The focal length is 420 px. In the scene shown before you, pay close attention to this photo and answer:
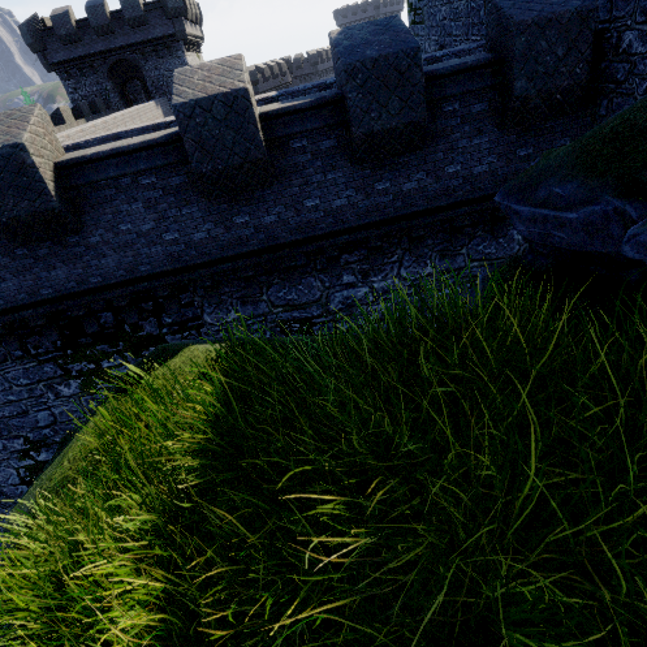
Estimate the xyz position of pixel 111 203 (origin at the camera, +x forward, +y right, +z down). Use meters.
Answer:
(8.08, -4.23, -2.40)

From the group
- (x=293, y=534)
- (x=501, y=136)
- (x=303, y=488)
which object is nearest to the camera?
(x=293, y=534)

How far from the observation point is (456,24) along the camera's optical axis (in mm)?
12891

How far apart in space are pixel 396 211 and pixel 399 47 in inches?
120

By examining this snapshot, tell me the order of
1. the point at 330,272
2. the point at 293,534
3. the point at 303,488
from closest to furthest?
the point at 293,534 < the point at 303,488 < the point at 330,272

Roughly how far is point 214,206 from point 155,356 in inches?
135

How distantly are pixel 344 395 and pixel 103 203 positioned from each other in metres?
7.47

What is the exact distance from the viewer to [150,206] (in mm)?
8197

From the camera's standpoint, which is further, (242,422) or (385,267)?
(385,267)

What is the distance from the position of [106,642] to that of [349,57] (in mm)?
8012

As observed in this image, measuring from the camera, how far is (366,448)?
8.25ft

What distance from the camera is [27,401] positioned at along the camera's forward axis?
36.5ft

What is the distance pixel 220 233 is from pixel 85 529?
6.52 metres

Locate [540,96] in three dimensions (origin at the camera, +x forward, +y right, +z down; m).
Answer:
(7.49, 3.98, -4.17)

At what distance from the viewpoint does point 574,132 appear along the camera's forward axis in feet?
27.5

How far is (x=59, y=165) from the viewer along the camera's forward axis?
7603mm

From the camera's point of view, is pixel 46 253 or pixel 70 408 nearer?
pixel 46 253

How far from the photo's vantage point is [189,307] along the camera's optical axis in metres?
10.1

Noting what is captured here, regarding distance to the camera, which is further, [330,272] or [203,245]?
[330,272]

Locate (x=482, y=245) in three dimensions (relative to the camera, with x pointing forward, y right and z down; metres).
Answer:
(10.12, 3.85, -1.93)

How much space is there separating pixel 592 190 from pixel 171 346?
20.0 feet

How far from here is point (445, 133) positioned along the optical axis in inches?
318

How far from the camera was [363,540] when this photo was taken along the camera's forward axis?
2.13 meters
